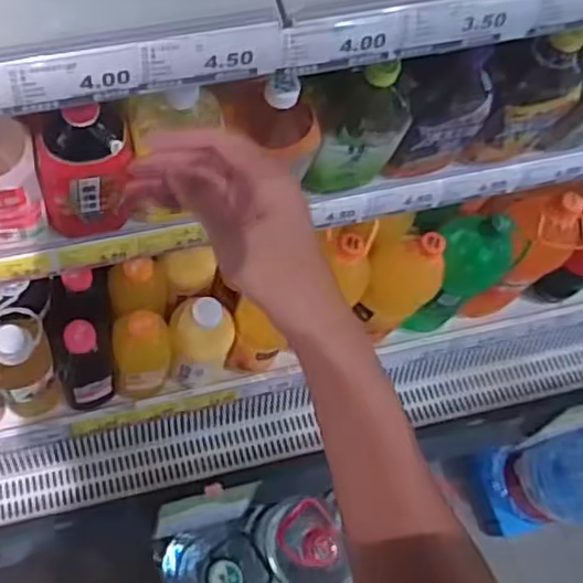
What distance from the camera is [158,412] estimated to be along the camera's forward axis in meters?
1.105

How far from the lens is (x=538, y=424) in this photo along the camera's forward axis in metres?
1.292

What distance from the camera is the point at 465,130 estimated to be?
0.763m

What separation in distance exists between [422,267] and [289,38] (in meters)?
0.493

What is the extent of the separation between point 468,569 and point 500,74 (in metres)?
0.490

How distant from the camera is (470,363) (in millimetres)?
1262

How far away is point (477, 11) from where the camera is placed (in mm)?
547

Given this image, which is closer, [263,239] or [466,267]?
[263,239]

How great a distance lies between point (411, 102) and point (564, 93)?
0.156 metres

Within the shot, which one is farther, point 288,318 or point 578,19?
point 578,19

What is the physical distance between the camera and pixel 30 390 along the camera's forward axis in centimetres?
90.9

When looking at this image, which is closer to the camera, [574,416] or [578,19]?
[578,19]

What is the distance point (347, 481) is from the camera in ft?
1.461

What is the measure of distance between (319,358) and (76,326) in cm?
53.2

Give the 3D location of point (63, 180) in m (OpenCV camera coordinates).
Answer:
(-0.213, -0.104, 0.621)

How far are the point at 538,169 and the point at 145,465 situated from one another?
720 mm

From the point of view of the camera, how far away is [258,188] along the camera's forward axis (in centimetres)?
39.9

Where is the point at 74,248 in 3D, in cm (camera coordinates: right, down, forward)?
(-24.2, -4.8, 74.9)

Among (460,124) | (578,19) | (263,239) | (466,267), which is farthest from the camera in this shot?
(466,267)

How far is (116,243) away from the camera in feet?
2.504

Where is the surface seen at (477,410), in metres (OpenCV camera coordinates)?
(0.294, 0.190, 1.284)

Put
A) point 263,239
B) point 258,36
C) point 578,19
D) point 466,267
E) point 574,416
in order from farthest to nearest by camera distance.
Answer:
point 574,416 → point 466,267 → point 578,19 → point 258,36 → point 263,239

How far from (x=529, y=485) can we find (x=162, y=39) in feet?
3.959
